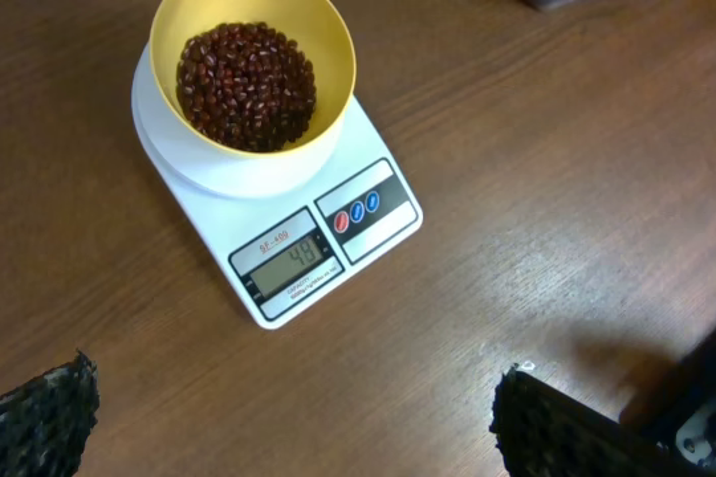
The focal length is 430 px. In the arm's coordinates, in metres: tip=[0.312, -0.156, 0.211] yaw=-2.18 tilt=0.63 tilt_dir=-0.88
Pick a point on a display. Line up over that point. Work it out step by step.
Display: at (297, 259)
Where the gripper would land: (242, 331)
Offset right in the image ≈ 0.036 m
Offset up in the image ≈ 0.052 m
Image right, in the arm's axes = (cos(yaw), sin(yaw)) = (cos(-2.18), sin(-2.18)) = (-0.572, -0.820)
Image up, in the arm's axes = (-sin(yaw), cos(yaw)) = (0.820, -0.572)
Move = offset right × image right + offset up × image up = 0.036 × (-0.572, -0.820) + 0.052 × (0.820, -0.572) = (0.022, -0.059) m
Goal = tip + move = (0.312, -0.156) + (0.022, -0.059) = (0.334, -0.215) m
Length of the move = √(0.022² + (-0.059)²) = 0.063 m
Already lined up (within 0.02 m)? 0.063 ≥ 0.02, so no
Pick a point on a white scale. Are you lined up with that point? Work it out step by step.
White scale: at (297, 220)
Where the gripper would land: (242, 331)
Offset right in the image ≈ 0.036 m
Offset up in the image ≈ 0.078 m
Image right, in the arm's axes = (cos(yaw), sin(yaw)) = (cos(-2.18), sin(-2.18)) = (-0.572, -0.820)
Image up, in the arm's axes = (-sin(yaw), cos(yaw)) = (0.820, -0.572)
Move = offset right × image right + offset up × image up = 0.036 × (-0.572, -0.820) + 0.078 × (0.820, -0.572) = (0.043, -0.074) m
Goal = tip + move = (0.312, -0.156) + (0.043, -0.074) = (0.355, -0.230) m
Length of the move = √(0.043² + (-0.074)²) = 0.086 m
Lined up (within 0.02 m)? 0.086 ≥ 0.02, so no
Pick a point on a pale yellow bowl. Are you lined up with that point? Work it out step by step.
Pale yellow bowl: at (177, 28)
Where the gripper would land: (242, 331)
Offset right in the image ≈ -0.049 m
Offset up in the image ≈ 0.183 m
Image right, in the arm's axes = (cos(yaw), sin(yaw)) = (cos(-2.18), sin(-2.18)) = (-0.572, -0.820)
Image up, in the arm's axes = (-sin(yaw), cos(yaw)) = (0.820, -0.572)
Move = offset right × image right + offset up × image up = -0.049 × (-0.572, -0.820) + 0.183 × (0.820, -0.572) = (0.178, -0.064) m
Goal = tip + move = (0.312, -0.156) + (0.178, -0.064) = (0.490, -0.220) m
Length of the move = √(0.178² + (-0.064)²) = 0.189 m
Lined up (within 0.02 m)? 0.189 ≥ 0.02, so no
